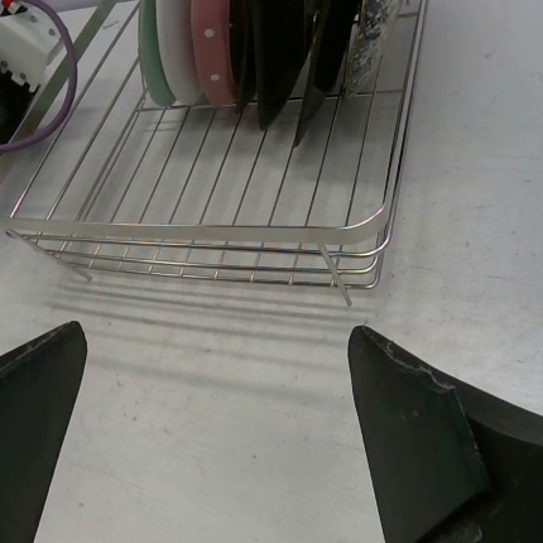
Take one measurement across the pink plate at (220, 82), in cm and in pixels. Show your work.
Physical span ≈ 2.7 cm
Edges: (193, 39), (229, 38)
Span in the image = √((229 − 193)² + (39 − 38)²) = 36 px
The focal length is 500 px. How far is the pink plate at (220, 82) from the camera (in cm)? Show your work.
Depth = focal length × physical span / span in the image = 500 × 2.7 / 36 = 37.5 cm
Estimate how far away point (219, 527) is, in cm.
30.0
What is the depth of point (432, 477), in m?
0.09
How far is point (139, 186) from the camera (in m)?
0.49
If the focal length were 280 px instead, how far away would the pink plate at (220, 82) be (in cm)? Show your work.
Depth = focal length × physical span / span in the image = 280 × 2.7 / 36 = 21.0 cm
